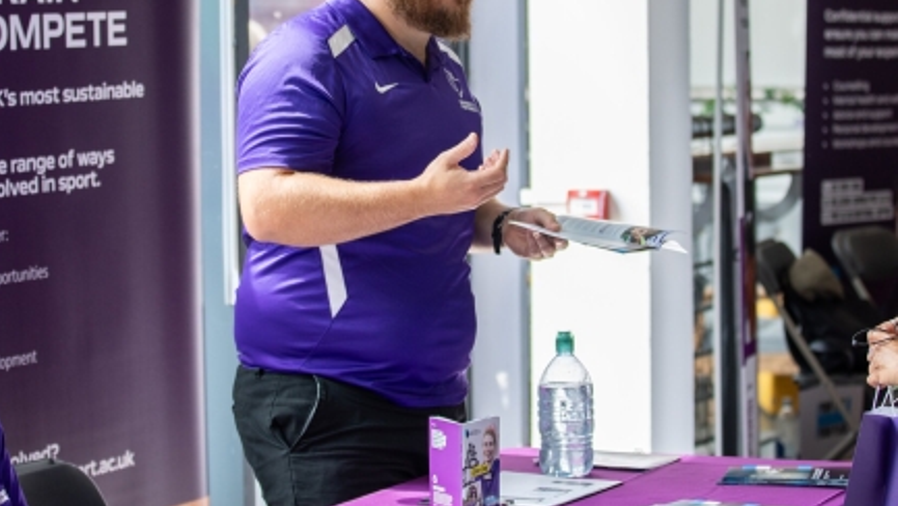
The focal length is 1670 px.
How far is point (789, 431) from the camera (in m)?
6.391
